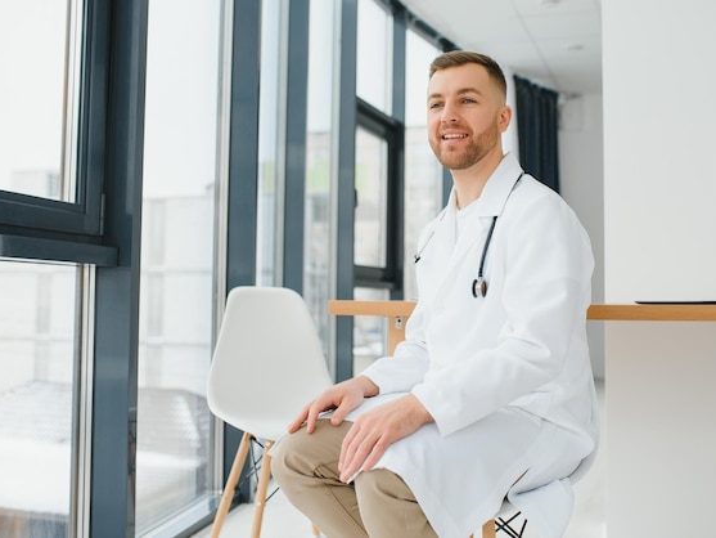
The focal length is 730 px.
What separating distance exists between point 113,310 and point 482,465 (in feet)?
3.75

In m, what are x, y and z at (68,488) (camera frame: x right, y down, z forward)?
(-0.74, 0.56, 1.88)

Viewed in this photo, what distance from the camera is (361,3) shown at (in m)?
4.20

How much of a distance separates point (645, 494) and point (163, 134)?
1.86 m

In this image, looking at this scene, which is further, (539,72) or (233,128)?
(539,72)

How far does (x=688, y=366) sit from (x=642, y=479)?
37cm

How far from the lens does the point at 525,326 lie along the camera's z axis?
3.73ft

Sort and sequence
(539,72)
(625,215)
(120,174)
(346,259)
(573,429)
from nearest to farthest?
(573,429) → (120,174) → (625,215) → (346,259) → (539,72)

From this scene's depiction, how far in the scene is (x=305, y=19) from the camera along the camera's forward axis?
124 inches

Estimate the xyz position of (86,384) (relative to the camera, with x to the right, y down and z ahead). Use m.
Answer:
(-0.71, 0.30, 1.91)

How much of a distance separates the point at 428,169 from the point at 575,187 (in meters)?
2.02

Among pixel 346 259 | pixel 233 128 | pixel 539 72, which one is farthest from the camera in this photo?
pixel 539 72

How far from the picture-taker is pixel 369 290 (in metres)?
4.36

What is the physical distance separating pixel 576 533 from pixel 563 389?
4.37 feet

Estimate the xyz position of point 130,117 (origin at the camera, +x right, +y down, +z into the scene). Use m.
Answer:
(-0.58, -0.39, 1.88)

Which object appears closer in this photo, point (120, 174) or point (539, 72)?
point (120, 174)

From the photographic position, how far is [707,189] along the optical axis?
2169 mm

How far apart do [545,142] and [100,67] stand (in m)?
5.07

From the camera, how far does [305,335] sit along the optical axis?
220 centimetres

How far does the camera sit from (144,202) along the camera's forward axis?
7.29 ft

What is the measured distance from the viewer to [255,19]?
2.65 m

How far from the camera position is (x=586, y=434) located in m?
1.25

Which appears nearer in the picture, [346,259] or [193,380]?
[193,380]
